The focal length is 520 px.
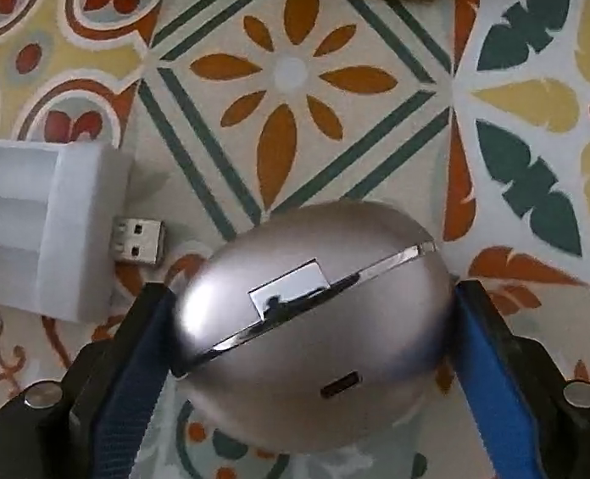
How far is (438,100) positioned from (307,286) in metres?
0.07

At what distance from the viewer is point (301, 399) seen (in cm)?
10.3

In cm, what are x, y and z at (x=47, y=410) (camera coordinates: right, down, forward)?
(-4.0, 2.9, 7.6)

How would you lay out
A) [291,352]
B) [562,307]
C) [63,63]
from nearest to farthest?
[291,352]
[562,307]
[63,63]

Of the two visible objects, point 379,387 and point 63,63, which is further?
point 63,63

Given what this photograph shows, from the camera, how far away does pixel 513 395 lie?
3.15 inches

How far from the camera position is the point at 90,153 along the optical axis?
0.12m

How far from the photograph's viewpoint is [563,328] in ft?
0.40

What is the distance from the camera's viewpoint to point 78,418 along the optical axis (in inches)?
3.02

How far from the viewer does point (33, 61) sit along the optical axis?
152mm

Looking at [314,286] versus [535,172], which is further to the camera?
[535,172]

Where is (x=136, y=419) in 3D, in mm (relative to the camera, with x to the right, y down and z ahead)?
(-30, 35, 92)

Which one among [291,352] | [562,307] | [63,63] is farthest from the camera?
[63,63]

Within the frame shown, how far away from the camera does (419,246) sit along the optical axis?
106 mm

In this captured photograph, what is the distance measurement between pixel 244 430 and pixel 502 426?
0.178 feet

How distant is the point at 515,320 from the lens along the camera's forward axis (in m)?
0.12

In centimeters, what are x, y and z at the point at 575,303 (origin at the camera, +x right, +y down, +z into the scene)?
(7.2, 1.9, 12.2)

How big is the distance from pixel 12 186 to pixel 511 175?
0.458 ft

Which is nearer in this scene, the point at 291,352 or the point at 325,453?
the point at 291,352

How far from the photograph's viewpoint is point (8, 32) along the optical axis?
0.513 ft

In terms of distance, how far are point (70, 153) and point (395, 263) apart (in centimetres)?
8.6

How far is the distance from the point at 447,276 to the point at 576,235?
45mm
